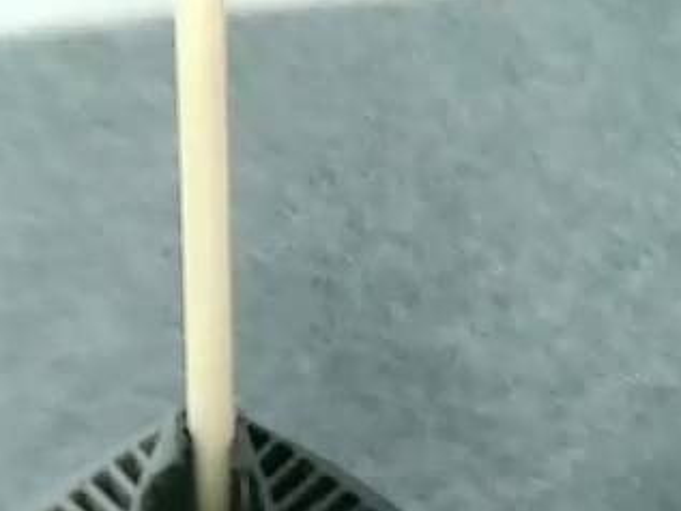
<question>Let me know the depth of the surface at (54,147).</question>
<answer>Around 344 millimeters</answer>
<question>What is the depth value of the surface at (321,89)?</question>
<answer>Around 378 millimeters</answer>
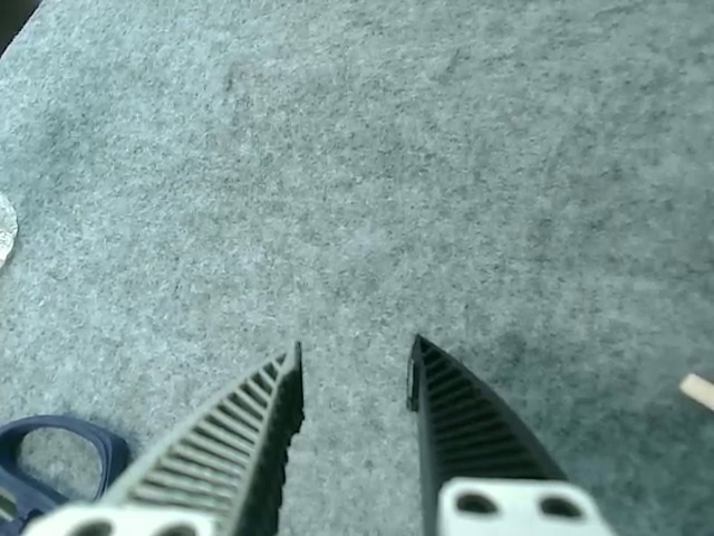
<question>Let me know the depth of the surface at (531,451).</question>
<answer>Around 83 millimeters</answer>
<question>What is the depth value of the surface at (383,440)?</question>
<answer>Around 164 millimeters</answer>
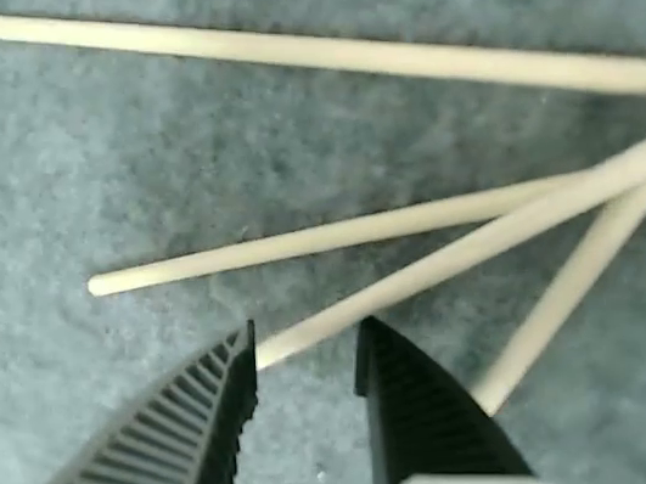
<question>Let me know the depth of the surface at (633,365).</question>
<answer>Around 126 millimeters</answer>
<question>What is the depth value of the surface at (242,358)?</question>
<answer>Around 113 millimeters</answer>
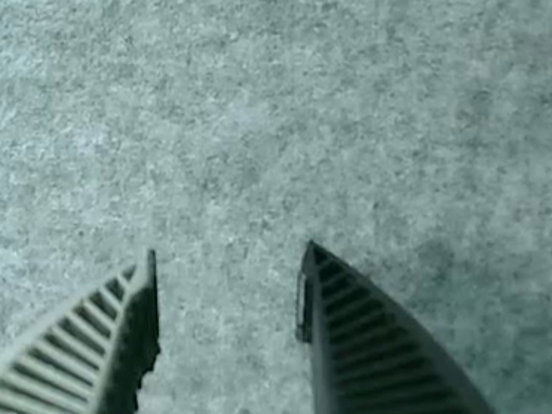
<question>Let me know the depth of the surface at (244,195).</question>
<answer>Around 181 millimeters</answer>
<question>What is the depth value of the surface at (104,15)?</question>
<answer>Around 208 millimeters</answer>
